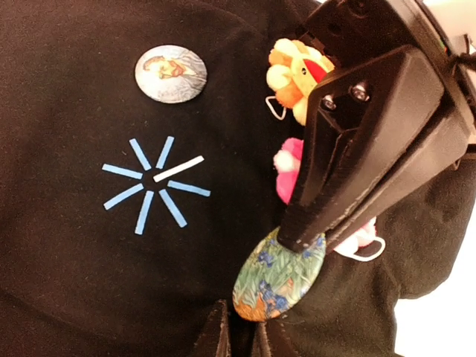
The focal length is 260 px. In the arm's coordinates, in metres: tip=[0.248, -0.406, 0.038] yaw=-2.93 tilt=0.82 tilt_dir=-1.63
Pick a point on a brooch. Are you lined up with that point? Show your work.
Brooch: pixel (268, 284)
Where the gripper would land if lowered vertically: (241, 309)
Gap right in the image: about 0.006 m
Gap up in the image: about 0.010 m
Image right, in the arm's axes = (cos(yaw), sin(yaw)) = (cos(-2.93), sin(-2.93)) = (-0.978, -0.210)
Image up, in the arm's axes = (-sin(yaw), cos(yaw)) = (0.210, -0.978)
Move = gap right * image right + gap up * image up = 0.006 * (-0.978, -0.210) + 0.010 * (0.210, -0.978) = (-0.004, -0.011) m
Goal = tip + move = (0.248, -0.406) + (-0.004, -0.011) = (0.244, -0.417) m
Distance to move = sqrt((-0.004)^2 + (-0.011)^2) = 0.012 m
Lined up (within 0.02 m)? 0.012 < 0.02, so yes
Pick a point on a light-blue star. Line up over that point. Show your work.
Light-blue star: pixel (155, 182)
Where the gripper would land if lowered vertically: (241, 309)
Gap right in the image: about -0.037 m
Gap up in the image: about 0.057 m
Image right, in the arm's axes = (cos(yaw), sin(yaw)) = (cos(-2.93), sin(-2.93)) = (-0.978, -0.210)
Image up, in the arm's axes = (-sin(yaw), cos(yaw)) = (0.210, -0.978)
Move = gap right * image right + gap up * image up = -0.037 * (-0.978, -0.210) + 0.057 * (0.210, -0.978) = (0.048, -0.048) m
Goal = tip + move = (0.248, -0.406) + (0.048, -0.048) = (0.296, -0.454) m
Distance to move = sqrt(0.048^2 + (-0.048)^2) = 0.068 m
Already lined up (within 0.02 m)? 0.068 >= 0.02, so no
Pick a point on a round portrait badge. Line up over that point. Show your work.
Round portrait badge: pixel (171, 72)
Where the gripper would land if lowered vertically: (241, 309)
Gap right in the image: about -0.034 m
Gap up in the image: about 0.126 m
Image right, in the arm's axes = (cos(yaw), sin(yaw)) = (cos(-2.93), sin(-2.93)) = (-0.978, -0.210)
Image up, in the arm's axes = (-sin(yaw), cos(yaw)) = (0.210, -0.978)
Move = gap right * image right + gap up * image up = -0.034 * (-0.978, -0.210) + 0.126 * (0.210, -0.978) = (0.060, -0.116) m
Goal = tip + move = (0.248, -0.406) + (0.060, -0.116) = (0.308, -0.522) m
Distance to move = sqrt(0.060^2 + (-0.116)^2) = 0.131 m
Already lined up (within 0.02 m)? 0.131 >= 0.02, so no
